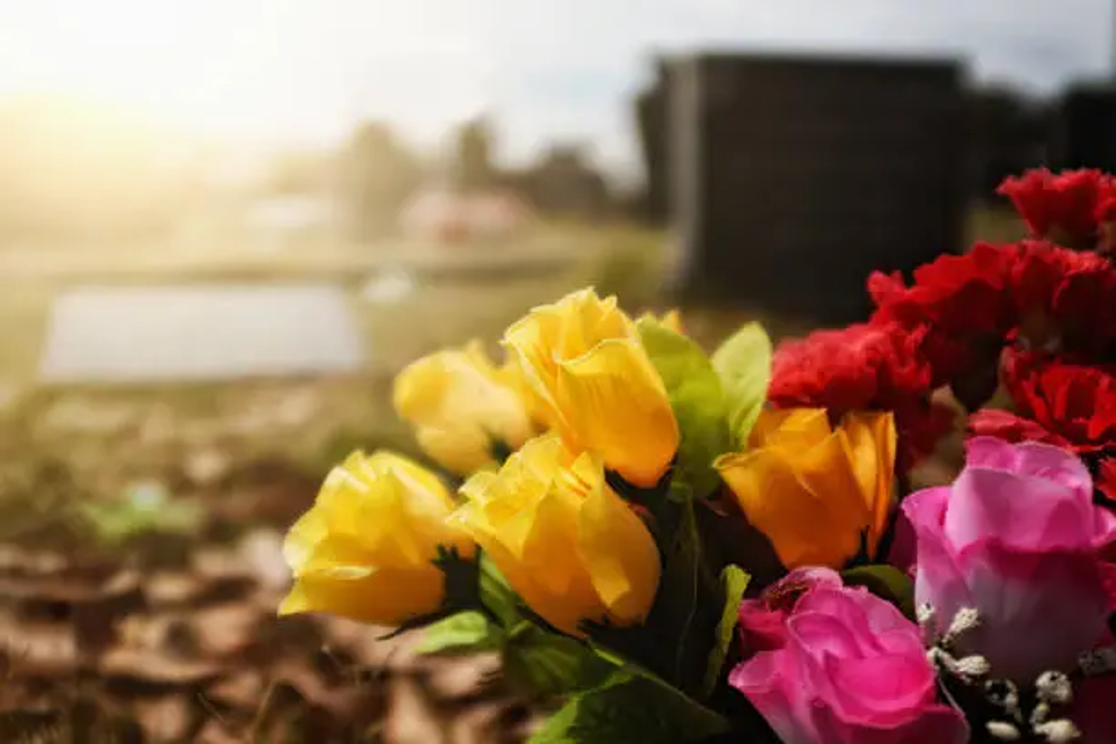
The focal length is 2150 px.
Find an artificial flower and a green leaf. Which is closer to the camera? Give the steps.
Artificial flower: pixel (1016, 557), depth ~ 62.2 cm
Green leaf: pixel (690, 403), depth ~ 71.1 cm
Comparison: 62.2 < 71.1
Closer to the camera: artificial flower
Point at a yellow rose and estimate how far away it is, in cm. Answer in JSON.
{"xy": [562, 537], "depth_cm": 66.6}
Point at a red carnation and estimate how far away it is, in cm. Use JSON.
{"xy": [863, 380], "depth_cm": 71.3}
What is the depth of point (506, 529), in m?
0.663
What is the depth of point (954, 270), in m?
0.737
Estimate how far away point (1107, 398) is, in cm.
68.1
